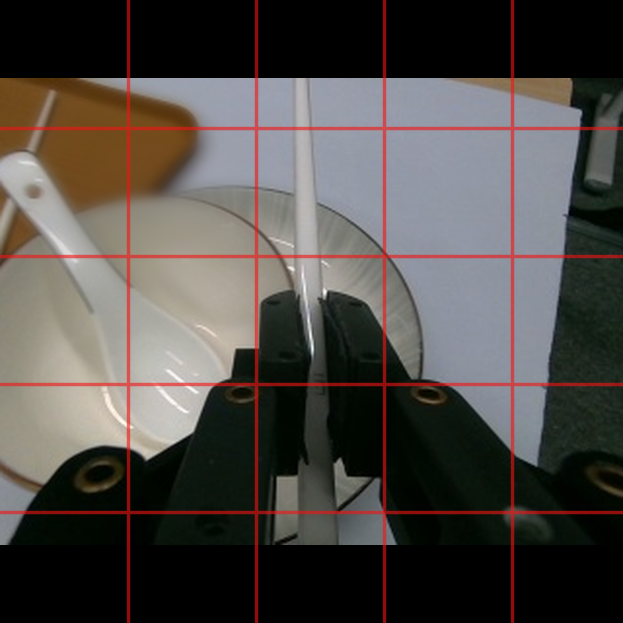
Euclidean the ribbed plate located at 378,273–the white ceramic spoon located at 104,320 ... 0.125 m.
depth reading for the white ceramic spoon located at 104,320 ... 0.159 m.
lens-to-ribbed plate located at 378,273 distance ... 0.207 m.
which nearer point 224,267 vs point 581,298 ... Point 224,267.
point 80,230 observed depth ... 0.156 m.
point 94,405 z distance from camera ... 0.170 m.
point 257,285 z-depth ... 0.166 m.
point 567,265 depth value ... 1.145 m.
